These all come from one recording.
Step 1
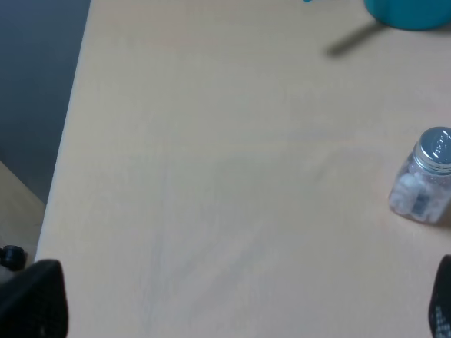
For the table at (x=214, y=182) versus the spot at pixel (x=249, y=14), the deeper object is the spot at pixel (x=249, y=14).
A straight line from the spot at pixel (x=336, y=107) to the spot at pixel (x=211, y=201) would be six inches long.
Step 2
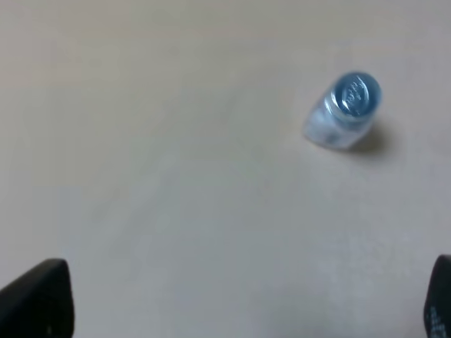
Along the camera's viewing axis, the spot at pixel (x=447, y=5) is fifteen inches out.
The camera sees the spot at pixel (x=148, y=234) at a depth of fourteen inches.
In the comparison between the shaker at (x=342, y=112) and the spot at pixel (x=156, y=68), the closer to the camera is the shaker at (x=342, y=112).
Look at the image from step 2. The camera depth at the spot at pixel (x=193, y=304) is thirteen inches.
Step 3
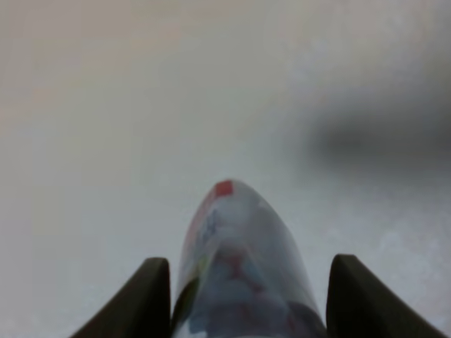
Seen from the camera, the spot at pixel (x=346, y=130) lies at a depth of ten inches.
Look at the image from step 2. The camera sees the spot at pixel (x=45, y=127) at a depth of fifteen inches.
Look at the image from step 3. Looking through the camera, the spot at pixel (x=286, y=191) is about ten inches away.
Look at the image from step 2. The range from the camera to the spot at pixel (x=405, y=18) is fifteen inches.
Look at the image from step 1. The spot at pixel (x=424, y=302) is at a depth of fourteen inches.
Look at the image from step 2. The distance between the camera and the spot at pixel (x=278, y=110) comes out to fifteen inches.
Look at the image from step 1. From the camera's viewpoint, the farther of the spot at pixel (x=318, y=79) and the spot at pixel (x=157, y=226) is the spot at pixel (x=318, y=79).
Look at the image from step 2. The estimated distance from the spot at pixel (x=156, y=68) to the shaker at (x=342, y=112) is six inches.
